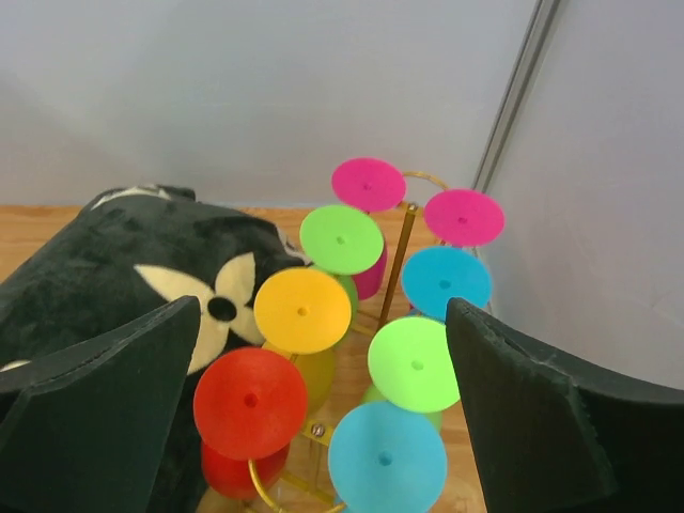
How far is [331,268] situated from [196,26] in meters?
0.468

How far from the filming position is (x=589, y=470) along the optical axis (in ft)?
0.216

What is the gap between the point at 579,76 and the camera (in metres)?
0.517

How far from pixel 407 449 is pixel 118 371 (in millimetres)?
222

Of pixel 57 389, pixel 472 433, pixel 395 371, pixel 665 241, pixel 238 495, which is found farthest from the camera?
pixel 665 241

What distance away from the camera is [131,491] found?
0.333ft

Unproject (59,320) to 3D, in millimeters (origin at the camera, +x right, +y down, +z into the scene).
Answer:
(-284, 67, 418)

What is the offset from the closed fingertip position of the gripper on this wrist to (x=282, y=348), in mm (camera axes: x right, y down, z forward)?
(-34, 49, 152)

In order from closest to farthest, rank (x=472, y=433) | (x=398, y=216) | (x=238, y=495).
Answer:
(x=472, y=433), (x=238, y=495), (x=398, y=216)

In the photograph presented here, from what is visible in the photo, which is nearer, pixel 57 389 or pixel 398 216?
pixel 57 389

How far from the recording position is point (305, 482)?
0.527 m

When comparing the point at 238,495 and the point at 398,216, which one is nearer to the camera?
the point at 238,495

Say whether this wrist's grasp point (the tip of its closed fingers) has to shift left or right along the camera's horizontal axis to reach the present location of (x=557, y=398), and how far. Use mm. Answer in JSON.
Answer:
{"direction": "right", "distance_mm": 46}

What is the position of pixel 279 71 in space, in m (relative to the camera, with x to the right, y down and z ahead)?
(-0.093, -0.287, 0.650)

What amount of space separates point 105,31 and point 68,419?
0.696 m

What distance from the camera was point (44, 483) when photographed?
0.073 metres

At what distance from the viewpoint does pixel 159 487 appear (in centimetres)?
41.1

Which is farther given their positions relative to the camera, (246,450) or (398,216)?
(398,216)

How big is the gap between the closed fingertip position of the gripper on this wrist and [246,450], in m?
0.159

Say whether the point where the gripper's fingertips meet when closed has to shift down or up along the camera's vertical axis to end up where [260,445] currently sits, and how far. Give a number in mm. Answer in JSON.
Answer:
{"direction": "down", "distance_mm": 102}

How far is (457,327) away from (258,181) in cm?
73.8

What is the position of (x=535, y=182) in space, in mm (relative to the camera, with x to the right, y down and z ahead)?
(301, -109, 631)

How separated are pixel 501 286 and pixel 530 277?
11.2 centimetres

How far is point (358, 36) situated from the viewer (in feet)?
2.000

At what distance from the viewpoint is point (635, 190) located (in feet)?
1.384

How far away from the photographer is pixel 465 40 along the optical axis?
2.009ft

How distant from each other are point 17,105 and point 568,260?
0.894 m
